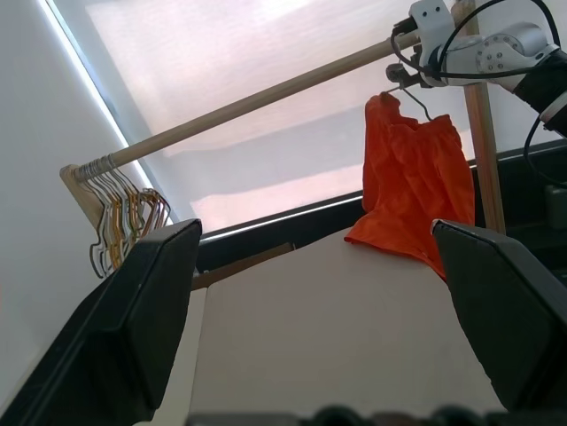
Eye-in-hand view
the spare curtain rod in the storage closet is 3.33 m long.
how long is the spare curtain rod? the spare curtain rod is 3.33 m long.
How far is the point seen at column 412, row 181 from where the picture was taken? approximately 595 millimetres
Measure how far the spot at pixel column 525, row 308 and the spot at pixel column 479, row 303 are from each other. approximately 17 millimetres
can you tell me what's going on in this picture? a robot's wrist camera looks up past two black gripper fingers at a wooden rail with a bunch of hangers on the left and an orange garment hanging on the right, with another robot arm near it.
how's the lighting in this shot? bright backlight from behind a shade
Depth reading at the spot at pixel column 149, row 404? approximately 73 millimetres
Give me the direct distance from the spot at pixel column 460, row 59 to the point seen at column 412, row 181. approximately 222 millimetres
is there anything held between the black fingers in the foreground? no, nothing
